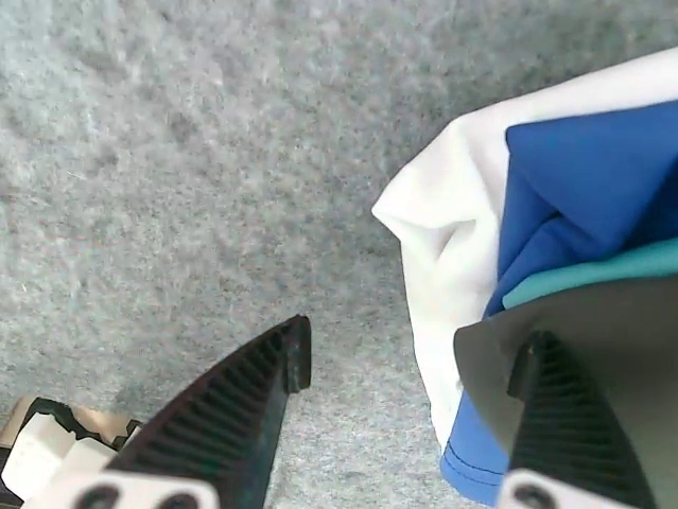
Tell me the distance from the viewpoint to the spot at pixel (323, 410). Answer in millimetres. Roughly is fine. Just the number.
232

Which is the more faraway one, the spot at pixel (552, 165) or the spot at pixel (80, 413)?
spot at pixel (80, 413)

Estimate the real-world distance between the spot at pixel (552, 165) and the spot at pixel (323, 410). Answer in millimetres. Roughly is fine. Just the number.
167

